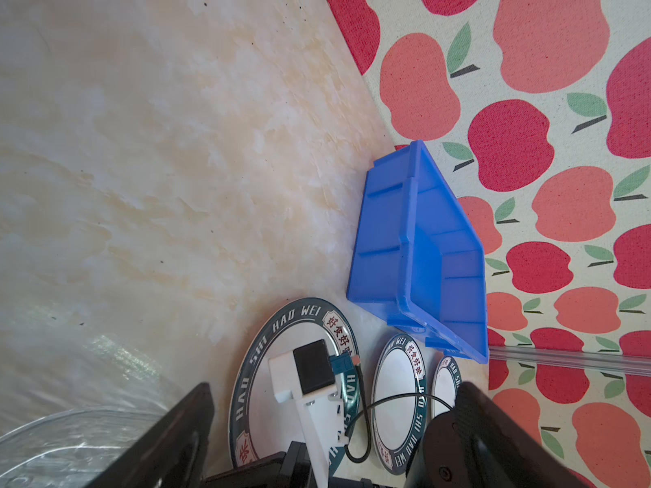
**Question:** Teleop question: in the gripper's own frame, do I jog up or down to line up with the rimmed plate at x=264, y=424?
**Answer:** Move the gripper down.

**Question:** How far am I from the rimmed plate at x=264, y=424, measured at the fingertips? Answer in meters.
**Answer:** The rimmed plate at x=264, y=424 is 0.200 m away.

